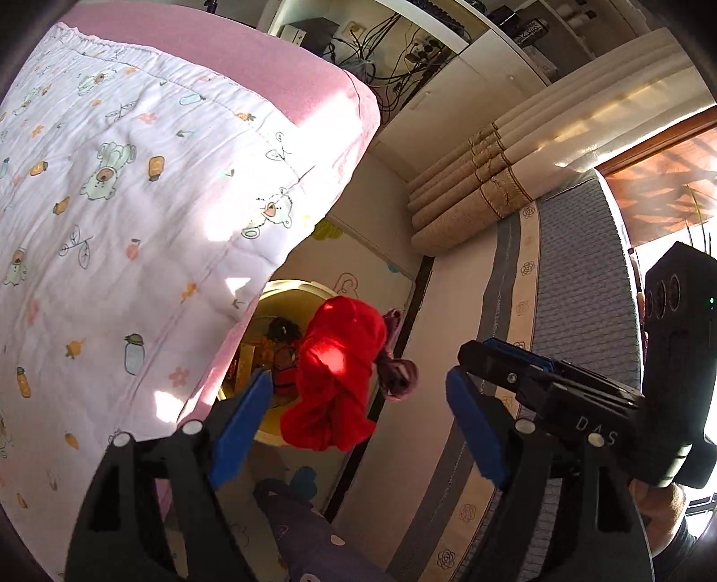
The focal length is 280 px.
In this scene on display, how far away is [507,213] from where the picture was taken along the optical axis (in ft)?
2.11

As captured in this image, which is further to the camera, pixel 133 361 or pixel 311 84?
pixel 311 84

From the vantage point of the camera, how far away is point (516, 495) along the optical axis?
0.04 m

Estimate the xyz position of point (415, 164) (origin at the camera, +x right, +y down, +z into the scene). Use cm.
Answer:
(22.2, -54.2, 97.7)

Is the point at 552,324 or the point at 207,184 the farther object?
the point at 552,324

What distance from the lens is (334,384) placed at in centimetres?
13.8

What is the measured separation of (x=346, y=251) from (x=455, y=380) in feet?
2.58

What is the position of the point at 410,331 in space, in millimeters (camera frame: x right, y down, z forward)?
(162, 95, 849)

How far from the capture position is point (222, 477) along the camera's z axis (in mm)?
63

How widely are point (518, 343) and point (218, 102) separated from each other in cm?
56.2

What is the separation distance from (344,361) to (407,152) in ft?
3.40

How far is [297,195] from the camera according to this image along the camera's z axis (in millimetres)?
229

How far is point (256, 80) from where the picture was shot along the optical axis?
0.21 m

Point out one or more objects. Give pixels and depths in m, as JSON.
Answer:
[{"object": "red cloth", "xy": [337, 376], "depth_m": 0.138}]

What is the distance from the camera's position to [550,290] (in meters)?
0.43

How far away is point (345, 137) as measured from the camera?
0.30 meters

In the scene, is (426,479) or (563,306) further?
(426,479)

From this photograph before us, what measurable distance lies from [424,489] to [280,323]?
0.52 metres
